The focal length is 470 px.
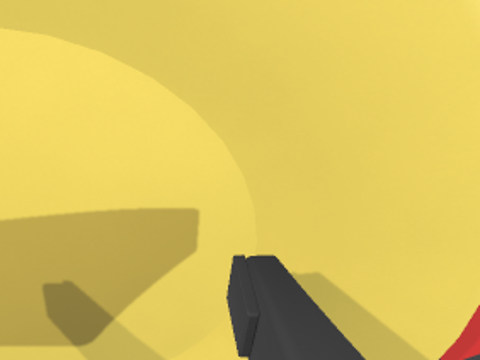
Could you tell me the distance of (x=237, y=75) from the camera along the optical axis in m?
0.091

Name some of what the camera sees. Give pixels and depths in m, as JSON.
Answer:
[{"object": "plate", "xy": [28, 93], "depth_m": 0.089}]

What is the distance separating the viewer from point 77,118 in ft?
0.311

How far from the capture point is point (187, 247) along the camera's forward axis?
124mm

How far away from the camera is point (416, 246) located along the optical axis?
115 mm

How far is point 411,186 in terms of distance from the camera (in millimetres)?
105

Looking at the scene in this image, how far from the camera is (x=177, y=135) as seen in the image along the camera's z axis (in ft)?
0.335

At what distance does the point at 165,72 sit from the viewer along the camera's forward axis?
91 millimetres
